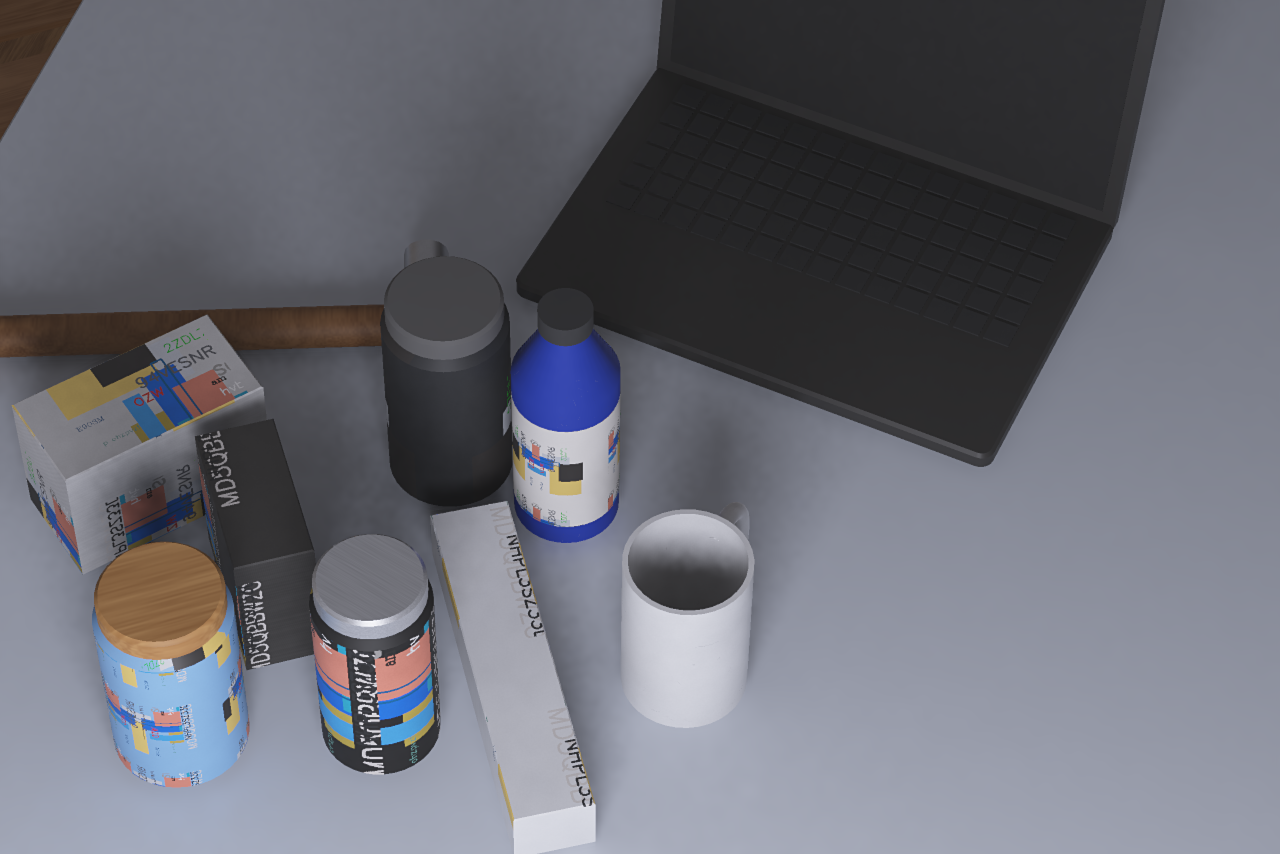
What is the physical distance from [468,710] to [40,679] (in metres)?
0.235

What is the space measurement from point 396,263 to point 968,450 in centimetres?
36.7

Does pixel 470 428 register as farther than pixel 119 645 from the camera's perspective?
Yes

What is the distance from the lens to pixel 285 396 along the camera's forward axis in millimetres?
2023

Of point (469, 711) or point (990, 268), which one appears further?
point (990, 268)

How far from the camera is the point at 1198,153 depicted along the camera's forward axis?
2156 mm

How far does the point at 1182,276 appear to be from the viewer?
6.861 feet

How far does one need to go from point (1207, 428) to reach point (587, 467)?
37.5 cm

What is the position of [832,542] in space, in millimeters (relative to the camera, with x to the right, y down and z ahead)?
(109, 65, 1961)

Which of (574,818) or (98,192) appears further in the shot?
(98,192)

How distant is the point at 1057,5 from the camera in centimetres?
201.3

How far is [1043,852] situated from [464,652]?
32.8 cm

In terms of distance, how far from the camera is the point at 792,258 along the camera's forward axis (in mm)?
2079

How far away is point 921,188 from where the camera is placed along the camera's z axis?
2.118 m

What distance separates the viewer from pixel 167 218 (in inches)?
83.09

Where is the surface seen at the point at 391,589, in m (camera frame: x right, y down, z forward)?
(-0.126, 0.083, 1.763)

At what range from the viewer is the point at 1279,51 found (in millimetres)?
2214
